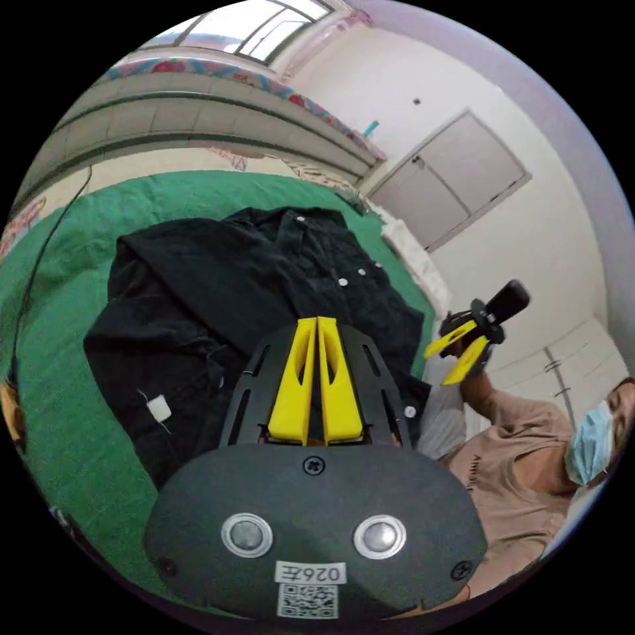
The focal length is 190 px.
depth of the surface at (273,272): 0.288 m
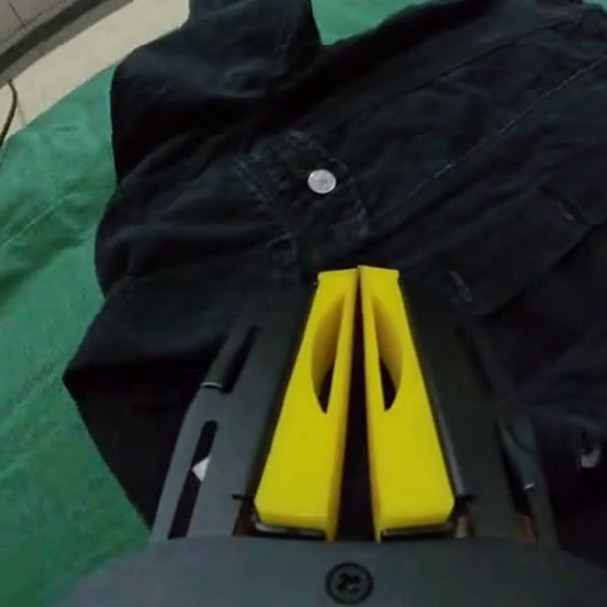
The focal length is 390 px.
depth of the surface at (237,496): 0.067 m
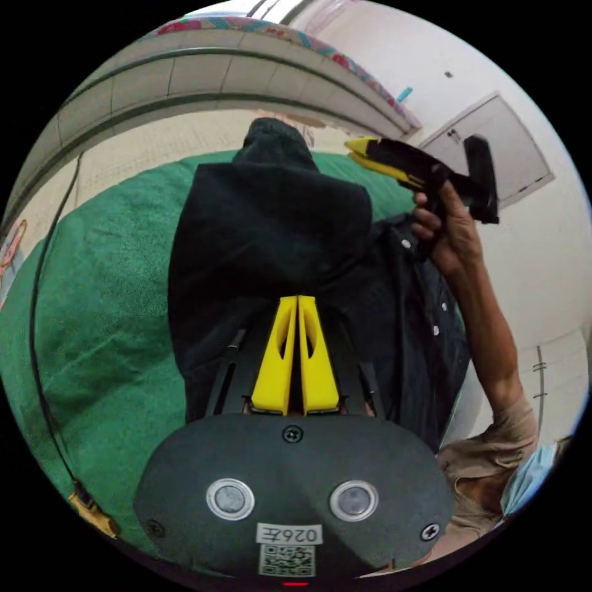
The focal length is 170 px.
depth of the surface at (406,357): 0.185 m
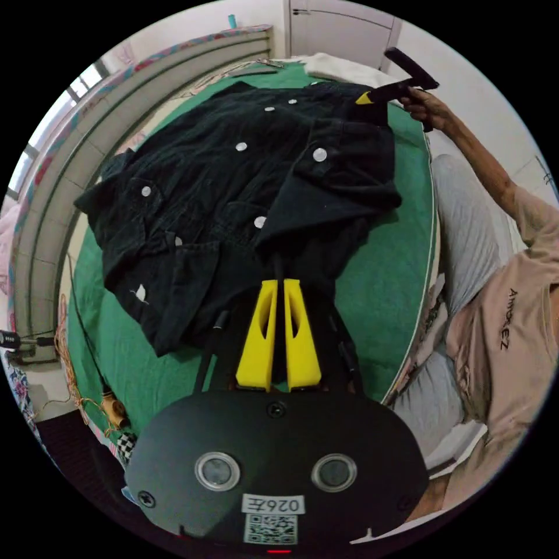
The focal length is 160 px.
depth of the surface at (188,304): 0.161 m
